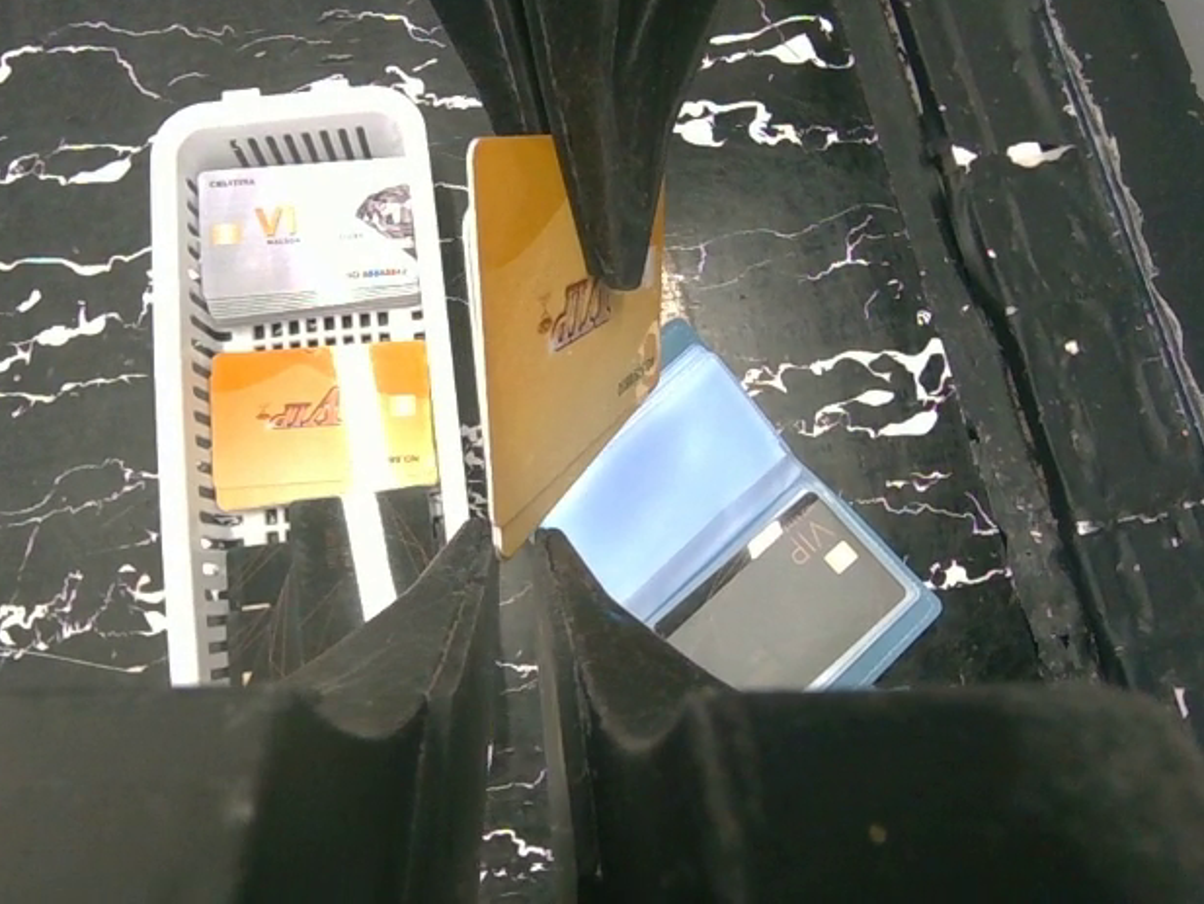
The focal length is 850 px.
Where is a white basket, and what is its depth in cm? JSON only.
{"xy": [348, 122], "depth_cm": 34.0}
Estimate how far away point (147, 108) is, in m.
0.372
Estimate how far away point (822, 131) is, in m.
0.376
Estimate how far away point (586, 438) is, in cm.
15.5
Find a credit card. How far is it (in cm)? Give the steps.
Pixel: (785, 612)
Edges: (735, 555), (832, 668)
Apparent size = sqrt((832 - 735)^2 + (668 - 555)^2) = 149 px
Physical size: about 5.5 cm
Depth = focal length * physical size / apparent size = 850 * 5.5 / 149 = 31.4 cm
